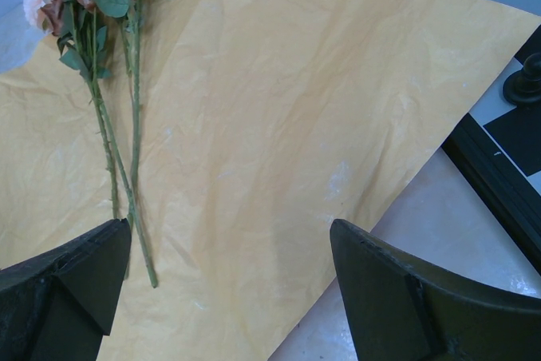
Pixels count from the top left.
Input: For the paper at x=312, y=84 to reach the black-and-white checked board at x=510, y=144, which depth direction relative to the camera is needed: farther or closer?
1. farther 2. closer
Output: 2
Input: In the photo, is the paper at x=312, y=84 further right or further left than the black-and-white checked board at x=510, y=144?
1. right 2. left
Output: 2
Input: The black-and-white checked board at x=510, y=144 doesn't move. Which direction in the frame, up or down, does the paper at x=312, y=84 have to travel to reach it?
1. down 2. up
Output: 1
Input: Which side of the image would the black pawn at x=526, y=89 move toward on its way to the paper at x=312, y=84, the left or the right?
1. left 2. right
Output: 1
Input: To drag the black-and-white checked board at x=510, y=144 across to the black pawn at x=526, y=89, does it go up or down in the image?
1. up 2. down
Output: 1
Input: hey, quick one: if someone slid the black pawn at x=526, y=89 over to the paper at x=312, y=84, would it be getting closer to the camera or farther from it?
1. farther 2. closer
Output: 1
